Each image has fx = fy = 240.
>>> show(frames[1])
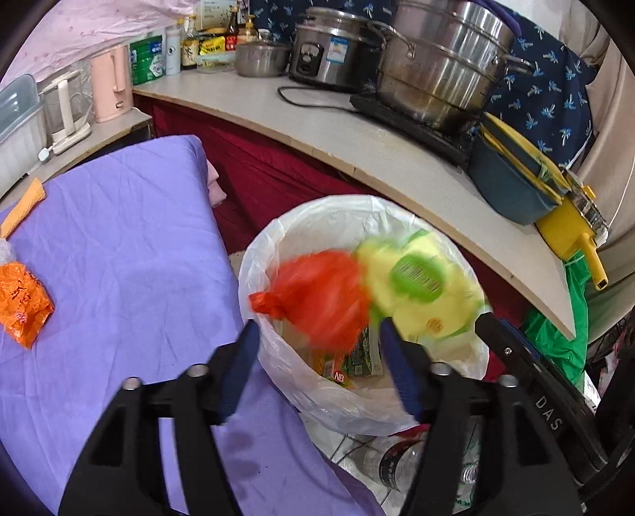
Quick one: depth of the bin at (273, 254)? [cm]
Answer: The bin at (273, 254) sits about 22.1 centimeters away.
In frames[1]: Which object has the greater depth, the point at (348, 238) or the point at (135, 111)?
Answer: The point at (135, 111) is the more distant one.
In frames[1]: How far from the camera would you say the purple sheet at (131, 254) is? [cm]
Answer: Depth: 21.0 centimeters.
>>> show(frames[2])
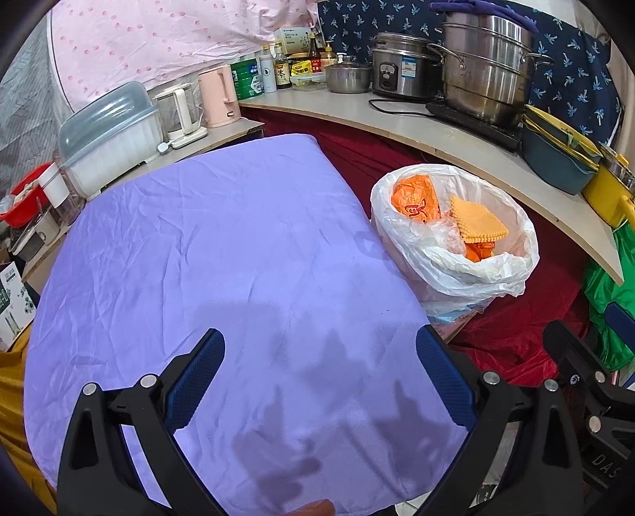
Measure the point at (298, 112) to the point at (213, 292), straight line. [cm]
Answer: I get 61.3 centimeters.
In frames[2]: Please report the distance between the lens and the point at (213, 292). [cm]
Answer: 25.9 centimeters or so.
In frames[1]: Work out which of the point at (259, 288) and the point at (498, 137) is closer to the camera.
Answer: The point at (259, 288) is nearer the lens.
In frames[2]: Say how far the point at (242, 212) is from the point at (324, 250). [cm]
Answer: Roughly 14.6 centimeters in a straight line.
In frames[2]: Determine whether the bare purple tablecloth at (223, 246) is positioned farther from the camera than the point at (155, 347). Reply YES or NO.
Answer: YES
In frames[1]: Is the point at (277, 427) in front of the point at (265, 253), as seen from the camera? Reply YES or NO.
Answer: YES
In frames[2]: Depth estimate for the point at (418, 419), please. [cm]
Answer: Depth: 16.4 centimeters.
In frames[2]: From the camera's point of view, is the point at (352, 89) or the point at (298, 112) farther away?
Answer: The point at (352, 89) sits farther back.
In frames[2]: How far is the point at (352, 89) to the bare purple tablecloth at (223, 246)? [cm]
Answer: roughly 80.4 centimeters
